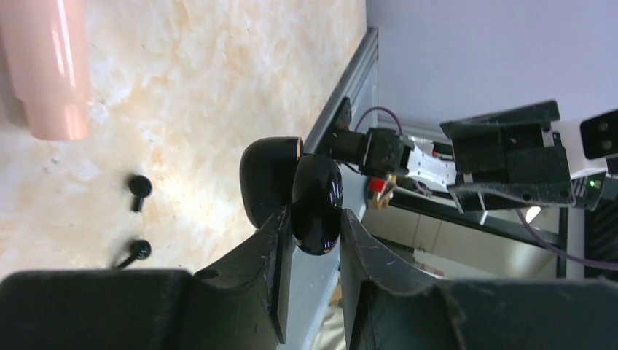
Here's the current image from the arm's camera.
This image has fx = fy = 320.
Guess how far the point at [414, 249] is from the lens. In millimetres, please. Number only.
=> 4684
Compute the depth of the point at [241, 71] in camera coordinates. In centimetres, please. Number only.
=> 32.5
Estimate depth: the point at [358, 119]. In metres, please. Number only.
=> 0.757
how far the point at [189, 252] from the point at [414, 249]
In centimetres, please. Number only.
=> 476.5
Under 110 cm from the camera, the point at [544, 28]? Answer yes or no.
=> yes
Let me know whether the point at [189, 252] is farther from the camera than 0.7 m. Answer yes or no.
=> no
